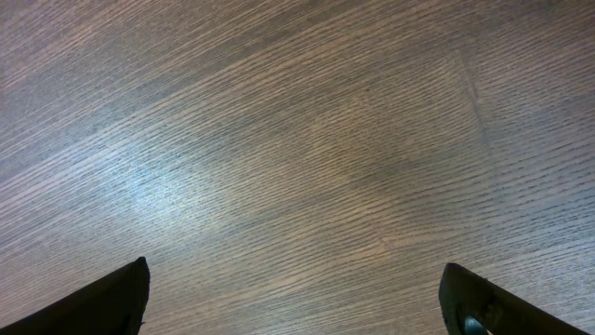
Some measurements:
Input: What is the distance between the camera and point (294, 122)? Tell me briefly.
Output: It's 18.5 centimetres away.
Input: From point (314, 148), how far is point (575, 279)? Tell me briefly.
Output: ~17.3 centimetres
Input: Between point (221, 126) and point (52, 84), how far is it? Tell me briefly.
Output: It comes to 12.3 centimetres.
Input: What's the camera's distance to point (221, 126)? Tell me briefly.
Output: Maybe 19.2 centimetres.
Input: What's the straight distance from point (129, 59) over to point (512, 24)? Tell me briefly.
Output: 22.7 centimetres
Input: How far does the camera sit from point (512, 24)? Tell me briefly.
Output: Depth: 16.2 centimetres.
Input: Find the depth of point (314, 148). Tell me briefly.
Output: Close to 18.6 centimetres.
